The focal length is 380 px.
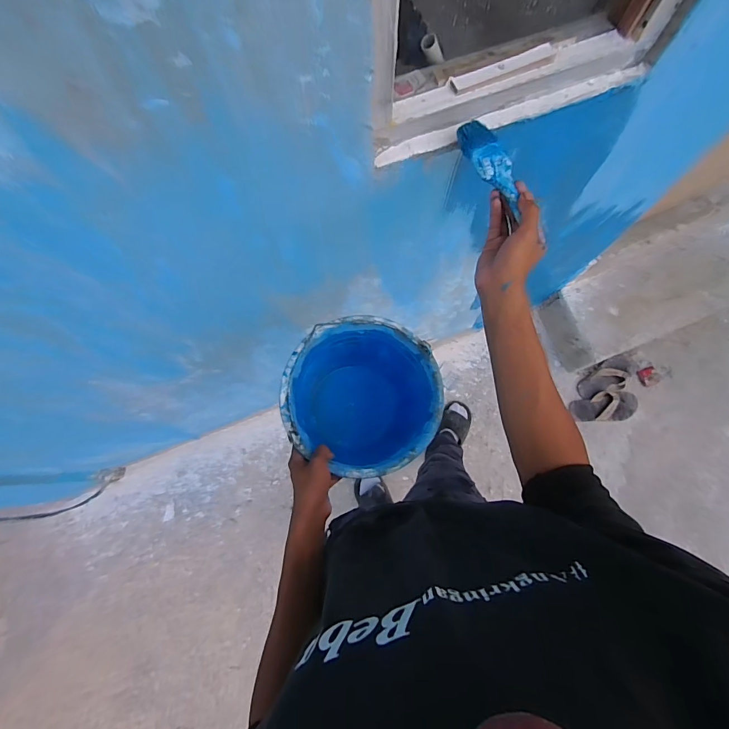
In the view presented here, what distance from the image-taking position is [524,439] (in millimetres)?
454

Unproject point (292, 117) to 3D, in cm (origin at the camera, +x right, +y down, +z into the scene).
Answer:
(-7.2, -24.9, 38.9)

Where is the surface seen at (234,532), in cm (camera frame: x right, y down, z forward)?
(-50.0, 64.9, 148.3)

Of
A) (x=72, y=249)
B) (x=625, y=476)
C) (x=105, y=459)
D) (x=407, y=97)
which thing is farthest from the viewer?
(x=625, y=476)

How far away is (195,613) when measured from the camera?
1.372 metres

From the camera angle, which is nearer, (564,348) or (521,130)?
(521,130)

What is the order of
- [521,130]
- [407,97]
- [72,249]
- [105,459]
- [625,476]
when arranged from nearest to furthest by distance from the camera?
[72,249] → [407,97] → [521,130] → [105,459] → [625,476]

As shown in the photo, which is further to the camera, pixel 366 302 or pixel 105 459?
pixel 105 459

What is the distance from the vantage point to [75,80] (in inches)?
11.64

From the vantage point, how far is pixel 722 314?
1.642 meters

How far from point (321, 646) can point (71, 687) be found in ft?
5.603

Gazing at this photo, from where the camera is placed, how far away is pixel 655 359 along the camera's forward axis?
5.180 feet

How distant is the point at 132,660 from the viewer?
53.47 inches

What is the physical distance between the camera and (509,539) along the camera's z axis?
0.383m

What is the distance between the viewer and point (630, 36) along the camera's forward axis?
490 mm

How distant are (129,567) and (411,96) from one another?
1676mm

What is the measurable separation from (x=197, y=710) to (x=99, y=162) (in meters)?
1.772

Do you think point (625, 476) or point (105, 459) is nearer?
point (105, 459)

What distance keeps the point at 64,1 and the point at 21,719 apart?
2092 millimetres

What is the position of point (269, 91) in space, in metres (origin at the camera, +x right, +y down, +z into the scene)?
(-0.088, -0.252, 0.355)

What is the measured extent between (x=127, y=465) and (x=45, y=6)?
1483 millimetres

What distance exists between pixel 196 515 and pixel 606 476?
1.564m

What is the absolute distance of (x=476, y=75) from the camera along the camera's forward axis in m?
0.480
